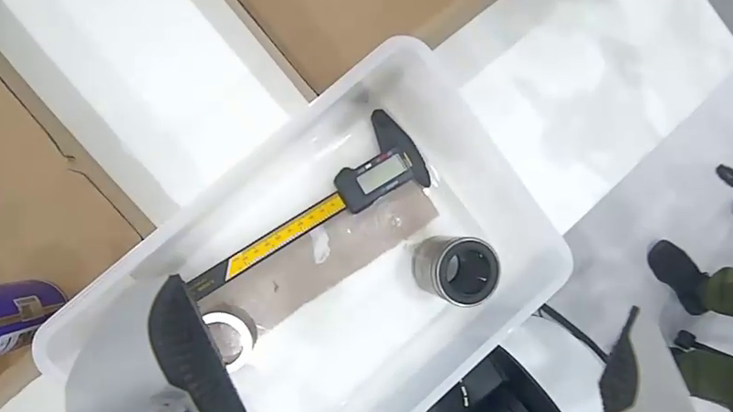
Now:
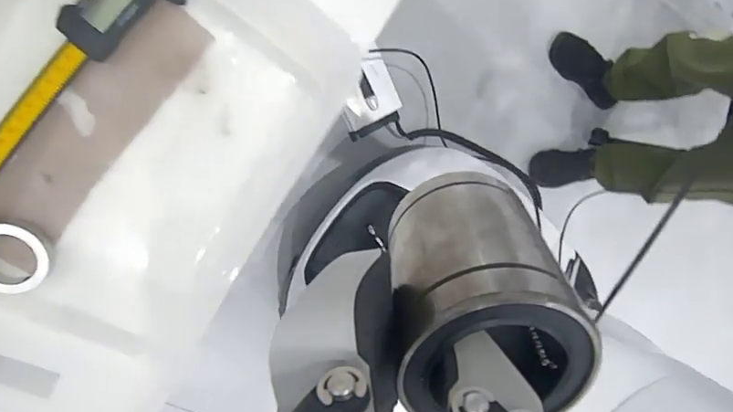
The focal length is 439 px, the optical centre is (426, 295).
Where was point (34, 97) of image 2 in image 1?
[295, 225]
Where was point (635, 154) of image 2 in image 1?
[726, 366]
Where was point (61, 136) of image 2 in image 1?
[300, 258]
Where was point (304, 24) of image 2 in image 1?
[534, 230]
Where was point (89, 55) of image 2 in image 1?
[347, 206]
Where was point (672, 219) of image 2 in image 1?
out of view
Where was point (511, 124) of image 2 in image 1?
[601, 308]
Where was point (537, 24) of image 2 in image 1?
[640, 229]
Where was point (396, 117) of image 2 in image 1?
hidden
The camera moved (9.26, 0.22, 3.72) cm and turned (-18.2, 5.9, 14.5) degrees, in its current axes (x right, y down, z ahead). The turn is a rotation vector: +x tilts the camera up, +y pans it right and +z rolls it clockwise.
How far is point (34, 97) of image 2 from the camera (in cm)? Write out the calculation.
Match in image 1: (295, 225)
Lens distortion: too large to triangulate
Depth ~ 26.5 cm
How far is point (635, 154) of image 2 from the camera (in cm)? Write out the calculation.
Match in image 1: (726, 366)
Lens distortion: too large to triangulate
Depth ~ 110.6 cm
